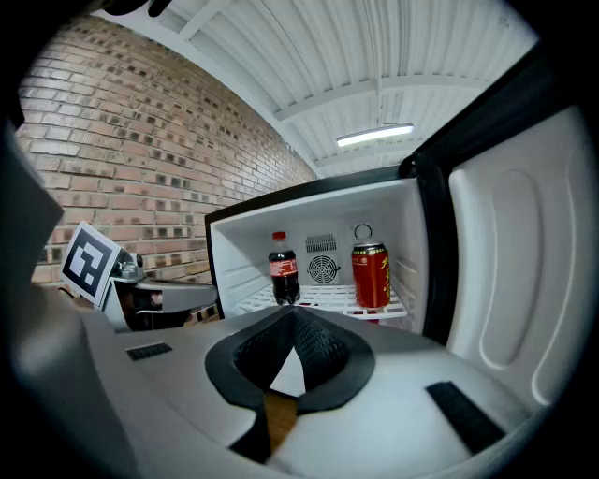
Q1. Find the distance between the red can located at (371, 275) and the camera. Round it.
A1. Around 21 cm.

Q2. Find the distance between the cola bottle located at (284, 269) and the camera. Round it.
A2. Around 28 cm.

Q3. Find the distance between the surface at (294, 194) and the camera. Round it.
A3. Around 20 cm.

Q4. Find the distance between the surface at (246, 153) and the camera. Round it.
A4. Around 94 cm.

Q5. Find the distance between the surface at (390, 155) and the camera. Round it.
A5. Around 234 cm.

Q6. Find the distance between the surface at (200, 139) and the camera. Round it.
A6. Around 60 cm.

